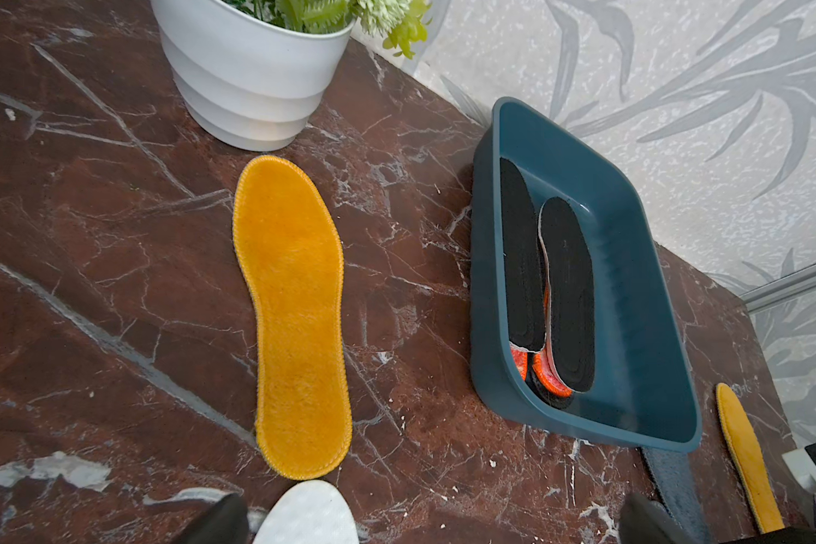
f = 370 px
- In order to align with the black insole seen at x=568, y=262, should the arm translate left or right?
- Right.
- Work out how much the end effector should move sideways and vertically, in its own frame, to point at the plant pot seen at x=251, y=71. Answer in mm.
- The alignment correction needed for the plant pot seen at x=251, y=71 in the gripper's frame is 118 mm left and 108 mm up.
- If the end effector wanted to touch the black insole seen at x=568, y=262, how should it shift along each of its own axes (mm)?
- The hand-frame displacement from the fingertips to the black insole seen at x=568, y=262 is 149 mm right, 58 mm down and 332 mm forward.
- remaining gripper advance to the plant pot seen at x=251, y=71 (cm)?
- Roughly 21.0 cm ahead of the tips.
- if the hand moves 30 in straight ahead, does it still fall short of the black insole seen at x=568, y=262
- no
